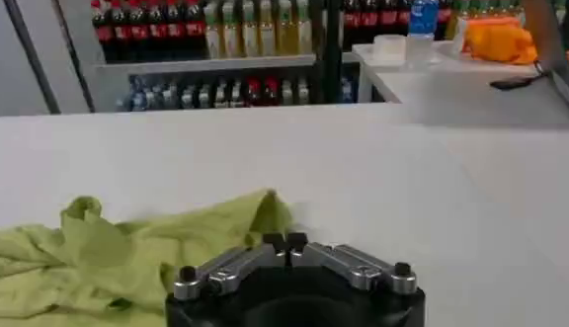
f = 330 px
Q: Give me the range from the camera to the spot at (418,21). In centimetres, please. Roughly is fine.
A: 81 cm
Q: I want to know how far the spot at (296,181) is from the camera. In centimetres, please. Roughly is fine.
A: 43 cm
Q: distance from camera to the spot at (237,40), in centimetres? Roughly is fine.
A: 129 cm
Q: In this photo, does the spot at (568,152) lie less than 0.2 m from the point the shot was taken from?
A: Nope
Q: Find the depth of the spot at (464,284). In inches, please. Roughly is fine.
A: 11 in
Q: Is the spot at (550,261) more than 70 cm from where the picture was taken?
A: Nope
